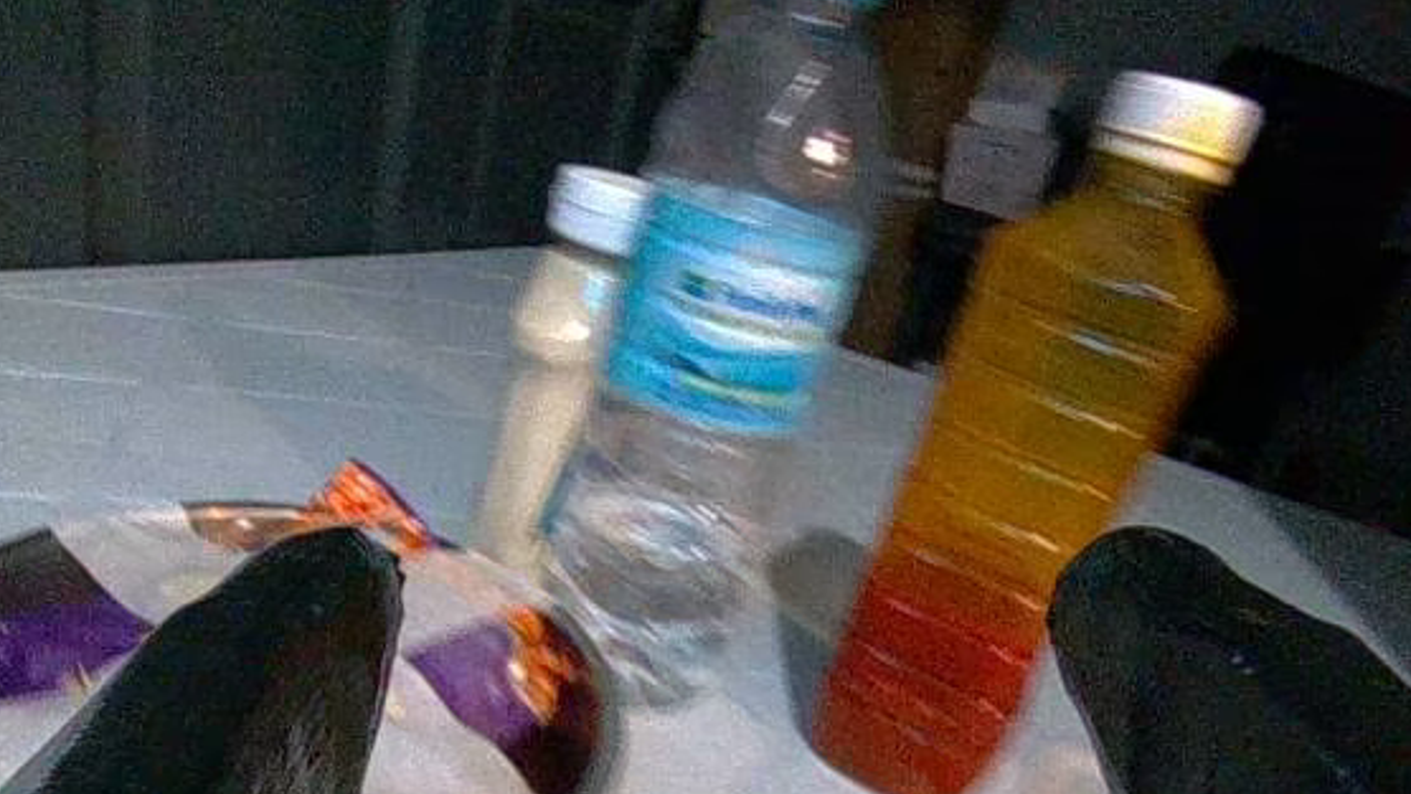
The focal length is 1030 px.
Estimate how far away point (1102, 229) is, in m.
0.222
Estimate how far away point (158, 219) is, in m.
0.605
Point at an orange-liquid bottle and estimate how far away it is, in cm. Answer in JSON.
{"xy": [1092, 320], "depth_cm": 22.2}
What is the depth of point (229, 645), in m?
0.071
